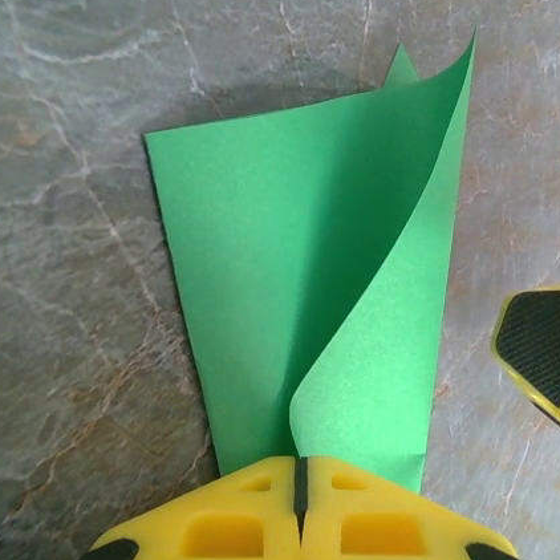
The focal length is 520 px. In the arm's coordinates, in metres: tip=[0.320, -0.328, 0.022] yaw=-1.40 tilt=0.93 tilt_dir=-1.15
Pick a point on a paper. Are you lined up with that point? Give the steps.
Paper: at (300, 264)
Where the gripper would land if lowered vertically: (259, 465)
Error right in the picture ≈ 0.005 m
Error up in the picture ≈ 0.039 m
Picture right, in the arm's axes = (cos(yaw), sin(yaw)) = (cos(-1.40), sin(-1.40)) = (0.170, -0.985)
Picture up, in the arm's axes = (-sin(yaw), cos(yaw)) = (0.985, 0.170)
Move = error right × picture right + error up × picture up = 0.005 × (0.170, -0.985) + 0.039 × (0.985, 0.170) = (0.039, 0.002) m
Target = tip + move = (0.320, -0.328) + (0.039, 0.002) = (0.359, -0.326) m
Distance to move = √(0.039² + 0.002²) = 0.039 m
Lined up (within 0.02 m)? 0.039 ≥ 0.02, so no
